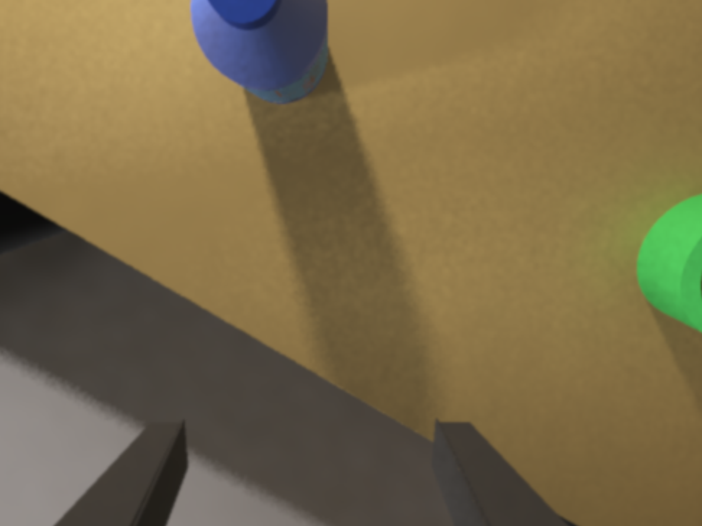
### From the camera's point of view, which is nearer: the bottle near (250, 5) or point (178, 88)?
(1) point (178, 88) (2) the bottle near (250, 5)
2

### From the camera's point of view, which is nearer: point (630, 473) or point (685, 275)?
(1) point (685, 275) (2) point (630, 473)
1

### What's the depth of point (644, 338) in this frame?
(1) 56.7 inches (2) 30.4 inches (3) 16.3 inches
3

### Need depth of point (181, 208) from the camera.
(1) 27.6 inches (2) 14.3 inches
2

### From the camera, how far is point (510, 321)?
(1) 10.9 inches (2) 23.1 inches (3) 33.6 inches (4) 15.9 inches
4

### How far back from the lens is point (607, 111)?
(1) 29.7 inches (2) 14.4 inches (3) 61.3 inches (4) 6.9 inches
2

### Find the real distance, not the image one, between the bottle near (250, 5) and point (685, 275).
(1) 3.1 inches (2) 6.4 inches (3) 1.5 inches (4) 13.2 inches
4

